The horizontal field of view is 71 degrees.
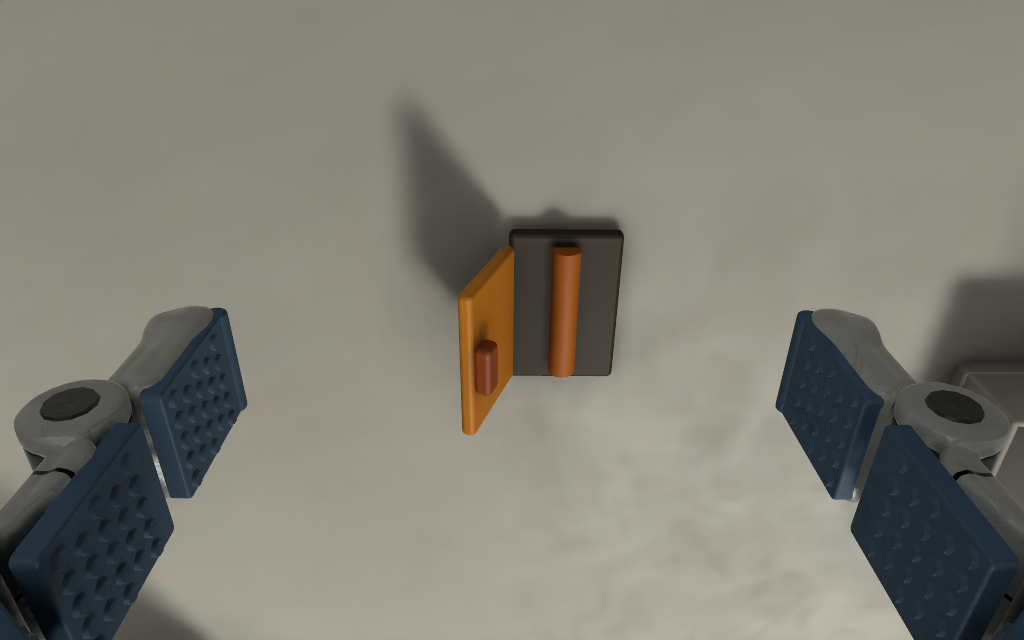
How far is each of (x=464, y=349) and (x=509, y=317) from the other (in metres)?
0.035

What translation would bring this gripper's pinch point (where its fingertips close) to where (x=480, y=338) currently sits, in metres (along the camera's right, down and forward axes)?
(-0.010, -0.001, 0.086)

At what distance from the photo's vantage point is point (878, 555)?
0.106 meters

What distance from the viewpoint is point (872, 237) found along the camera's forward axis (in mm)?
253

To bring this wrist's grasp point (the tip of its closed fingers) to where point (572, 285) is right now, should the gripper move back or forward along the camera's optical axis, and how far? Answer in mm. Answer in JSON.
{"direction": "forward", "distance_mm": 108}

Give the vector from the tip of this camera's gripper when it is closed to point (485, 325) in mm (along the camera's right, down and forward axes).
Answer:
(-9, -5, 89)

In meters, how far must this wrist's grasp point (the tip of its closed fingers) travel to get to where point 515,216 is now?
0.117

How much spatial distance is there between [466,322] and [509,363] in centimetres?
5.0

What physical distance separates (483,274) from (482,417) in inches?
2.00

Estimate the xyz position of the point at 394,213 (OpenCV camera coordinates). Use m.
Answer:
(-0.041, -0.037, 0.247)

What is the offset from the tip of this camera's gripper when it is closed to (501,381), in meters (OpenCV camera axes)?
(-0.004, 0.015, 0.117)

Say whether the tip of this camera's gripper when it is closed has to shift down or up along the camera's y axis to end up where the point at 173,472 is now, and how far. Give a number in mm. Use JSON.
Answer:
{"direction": "down", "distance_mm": 18}

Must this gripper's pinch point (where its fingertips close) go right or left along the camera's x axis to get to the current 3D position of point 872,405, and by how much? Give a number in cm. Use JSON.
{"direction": "right", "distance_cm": 5.6}

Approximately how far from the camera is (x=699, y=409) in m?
0.291

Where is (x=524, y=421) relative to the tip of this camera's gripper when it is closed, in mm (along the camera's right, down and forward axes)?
(5, 35, 154)

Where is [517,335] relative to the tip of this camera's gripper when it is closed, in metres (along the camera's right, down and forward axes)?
(0.002, -0.001, 0.126)

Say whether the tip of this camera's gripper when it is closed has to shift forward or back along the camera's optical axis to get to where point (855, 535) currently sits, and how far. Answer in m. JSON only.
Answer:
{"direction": "back", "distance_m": 0.026}

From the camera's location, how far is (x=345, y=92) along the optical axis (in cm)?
22.7

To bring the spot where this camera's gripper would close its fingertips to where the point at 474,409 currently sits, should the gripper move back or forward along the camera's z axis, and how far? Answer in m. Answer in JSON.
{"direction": "forward", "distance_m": 0.094}

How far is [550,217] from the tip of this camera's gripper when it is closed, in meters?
0.117
